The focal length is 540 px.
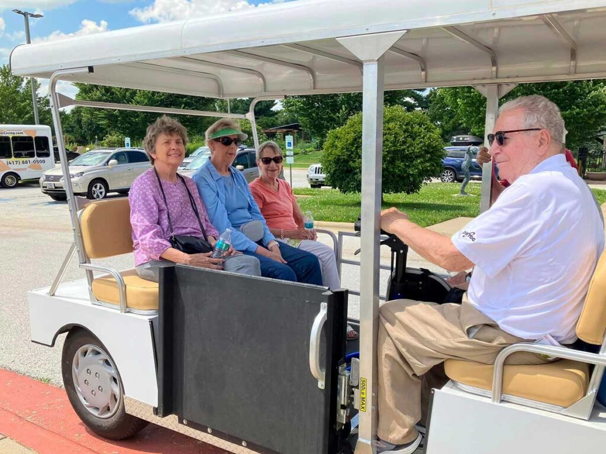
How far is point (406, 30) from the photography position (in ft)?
5.92

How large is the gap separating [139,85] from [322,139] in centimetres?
2308

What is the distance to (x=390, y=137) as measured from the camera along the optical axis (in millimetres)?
11523

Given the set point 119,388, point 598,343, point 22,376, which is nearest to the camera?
point 598,343

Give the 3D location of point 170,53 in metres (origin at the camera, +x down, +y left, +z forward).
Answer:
(-0.75, 0.57, 2.33)

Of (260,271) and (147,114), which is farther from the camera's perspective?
(147,114)

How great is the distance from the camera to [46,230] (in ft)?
35.7

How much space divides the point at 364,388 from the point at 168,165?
188 cm

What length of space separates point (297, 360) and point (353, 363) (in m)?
0.22

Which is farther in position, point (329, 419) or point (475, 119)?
point (475, 119)

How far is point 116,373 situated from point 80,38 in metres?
1.74

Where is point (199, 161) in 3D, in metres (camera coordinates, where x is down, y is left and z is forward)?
(-1.61, 2.54, 13.16)

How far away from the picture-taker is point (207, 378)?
2467 millimetres

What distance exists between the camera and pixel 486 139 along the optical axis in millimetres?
3271

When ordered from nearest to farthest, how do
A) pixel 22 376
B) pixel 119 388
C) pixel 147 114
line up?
pixel 119 388 < pixel 22 376 < pixel 147 114

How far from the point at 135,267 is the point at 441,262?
1948mm

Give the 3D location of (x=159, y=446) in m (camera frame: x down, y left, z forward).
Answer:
(1.26, 0.82, 3.08)

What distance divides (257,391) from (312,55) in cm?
190

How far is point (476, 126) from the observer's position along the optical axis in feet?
55.5

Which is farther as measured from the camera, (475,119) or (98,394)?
(475,119)

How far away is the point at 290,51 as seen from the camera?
2.92 metres

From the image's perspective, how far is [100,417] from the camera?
3090mm

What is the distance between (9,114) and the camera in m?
29.3
